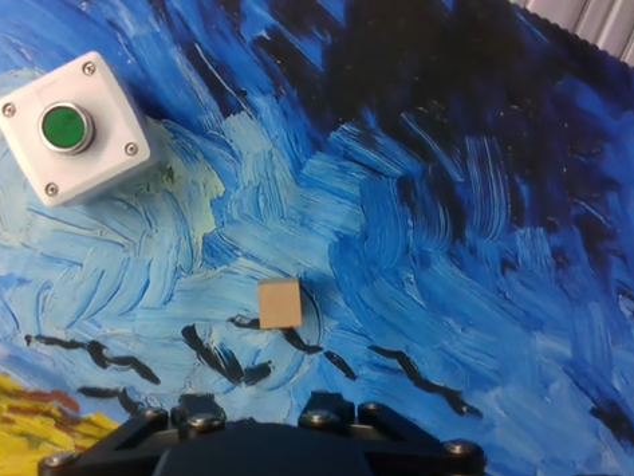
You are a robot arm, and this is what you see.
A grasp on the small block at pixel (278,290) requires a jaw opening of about 2.7 cm.
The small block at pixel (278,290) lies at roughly 40.6 cm from the camera.
